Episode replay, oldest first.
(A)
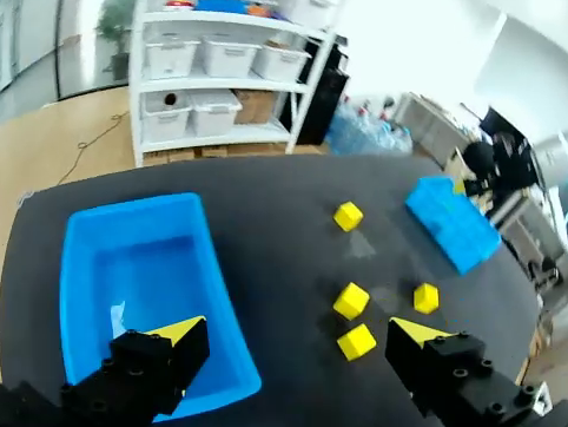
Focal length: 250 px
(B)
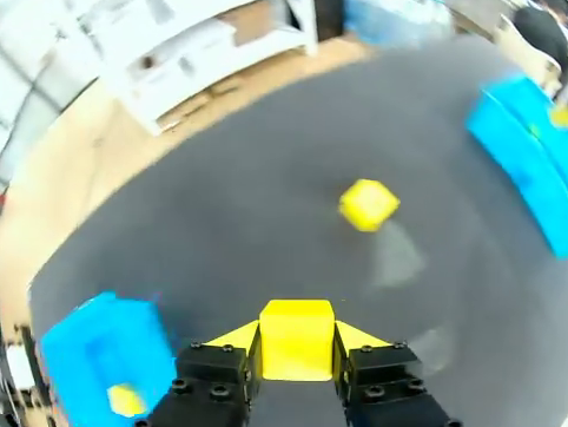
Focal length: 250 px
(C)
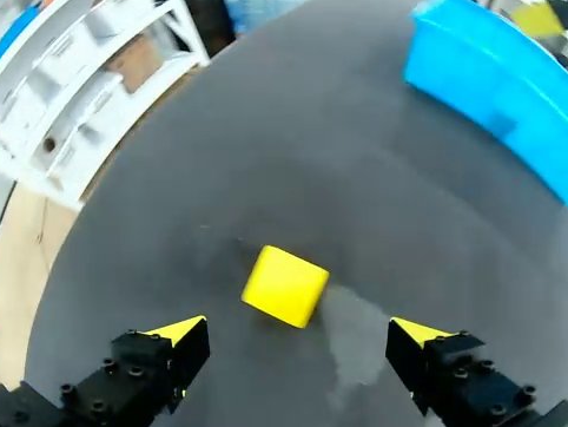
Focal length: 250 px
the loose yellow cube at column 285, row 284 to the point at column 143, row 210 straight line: 132 millimetres.
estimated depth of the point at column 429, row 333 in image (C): 77 millimetres.
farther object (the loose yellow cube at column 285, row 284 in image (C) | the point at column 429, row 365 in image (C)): The loose yellow cube at column 285, row 284 in image (C).
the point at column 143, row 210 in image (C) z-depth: 173 millimetres.
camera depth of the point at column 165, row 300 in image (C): 147 millimetres.
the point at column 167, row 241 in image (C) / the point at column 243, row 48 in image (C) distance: 216 millimetres.
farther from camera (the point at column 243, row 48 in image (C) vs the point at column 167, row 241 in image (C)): The point at column 243, row 48 in image (C).
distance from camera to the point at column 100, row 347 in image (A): 185 millimetres.
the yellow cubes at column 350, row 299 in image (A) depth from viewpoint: 284 millimetres.
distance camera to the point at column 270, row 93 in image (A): 1604 millimetres.
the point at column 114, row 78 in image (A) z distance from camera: 1963 millimetres.
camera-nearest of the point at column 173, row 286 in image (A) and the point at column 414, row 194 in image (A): The point at column 173, row 286 in image (A).
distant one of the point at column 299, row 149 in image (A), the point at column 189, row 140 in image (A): The point at column 299, row 149 in image (A).
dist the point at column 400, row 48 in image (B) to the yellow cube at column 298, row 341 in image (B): 451 millimetres.
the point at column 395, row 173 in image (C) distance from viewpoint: 158 millimetres.
